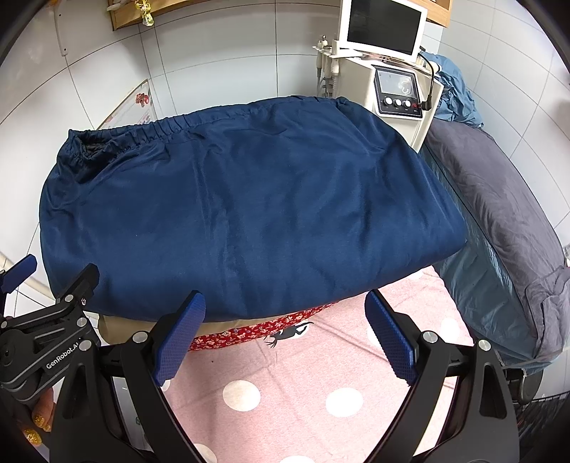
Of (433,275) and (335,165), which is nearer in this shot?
(335,165)

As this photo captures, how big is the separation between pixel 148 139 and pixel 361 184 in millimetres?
267

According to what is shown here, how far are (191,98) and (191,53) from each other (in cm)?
24.2

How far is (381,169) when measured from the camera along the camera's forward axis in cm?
24.6

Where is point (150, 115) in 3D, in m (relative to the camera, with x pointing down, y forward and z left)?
(-0.554, 0.800, 0.638)

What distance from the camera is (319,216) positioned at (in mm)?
198

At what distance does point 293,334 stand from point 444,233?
0.35 m

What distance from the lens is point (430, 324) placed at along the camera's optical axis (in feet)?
1.34

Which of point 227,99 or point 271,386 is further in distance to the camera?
point 227,99

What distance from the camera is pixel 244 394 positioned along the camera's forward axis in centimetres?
35.6

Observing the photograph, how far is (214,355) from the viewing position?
0.41 m

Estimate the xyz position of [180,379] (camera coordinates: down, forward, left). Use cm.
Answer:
(32.9, 36.5, 23.0)

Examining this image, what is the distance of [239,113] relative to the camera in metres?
0.25

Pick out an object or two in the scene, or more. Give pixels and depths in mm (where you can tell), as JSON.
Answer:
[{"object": "red floral cloth", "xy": [257, 329]}, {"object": "blue cover", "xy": [473, 284]}, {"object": "monitor", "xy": [384, 24]}, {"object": "grey quilt", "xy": [499, 213]}, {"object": "white machine", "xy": [395, 93], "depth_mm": 589}]

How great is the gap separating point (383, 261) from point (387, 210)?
2.16 inches

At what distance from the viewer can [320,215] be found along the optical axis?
199mm

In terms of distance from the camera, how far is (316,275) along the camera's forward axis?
18.3cm

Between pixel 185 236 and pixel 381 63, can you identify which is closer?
pixel 185 236
